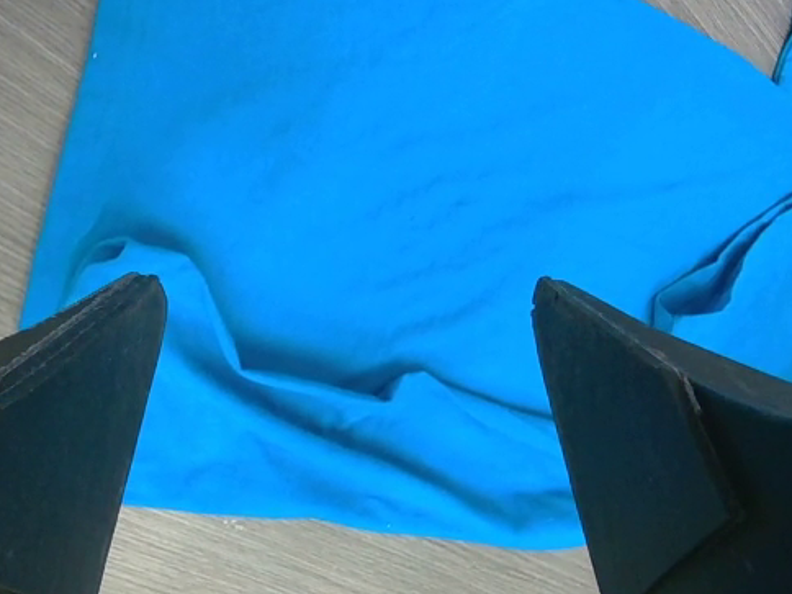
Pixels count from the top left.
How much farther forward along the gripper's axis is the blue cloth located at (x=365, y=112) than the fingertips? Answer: 6.0 inches
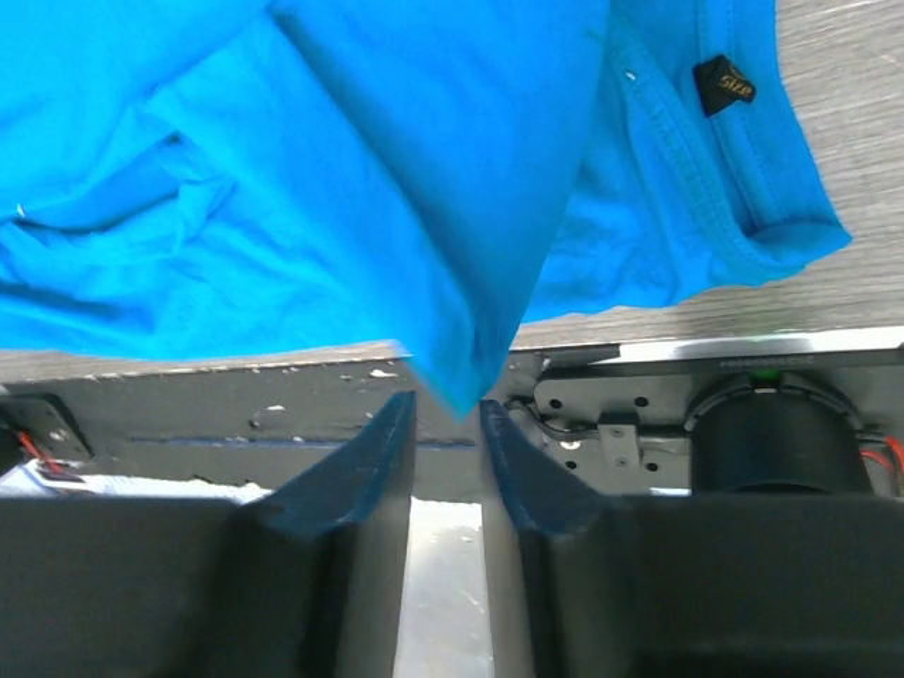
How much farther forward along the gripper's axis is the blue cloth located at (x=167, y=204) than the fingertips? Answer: 5.8 inches
